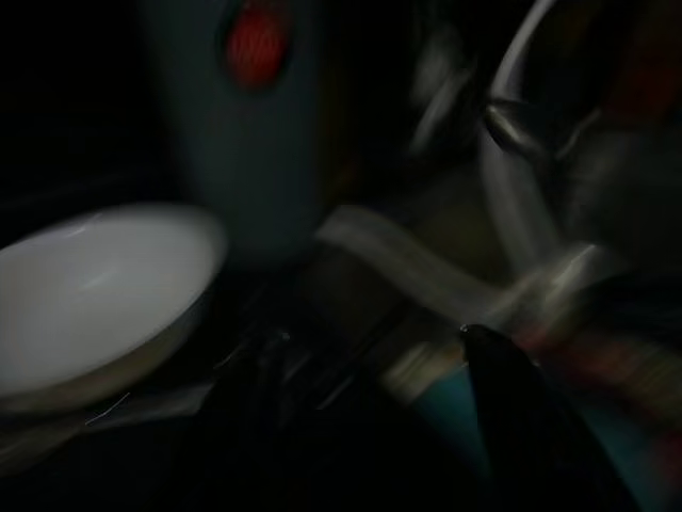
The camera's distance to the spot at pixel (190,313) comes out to 0.226 m.
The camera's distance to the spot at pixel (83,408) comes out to 0.222 m.
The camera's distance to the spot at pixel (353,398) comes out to 0.231 m.
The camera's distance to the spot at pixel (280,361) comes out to 0.099 m.
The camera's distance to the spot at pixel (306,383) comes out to 0.238 m.
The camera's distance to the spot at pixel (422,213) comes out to 0.422 m.
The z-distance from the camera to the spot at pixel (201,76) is 0.251 m.
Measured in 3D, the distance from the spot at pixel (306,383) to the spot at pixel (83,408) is 0.116 m.
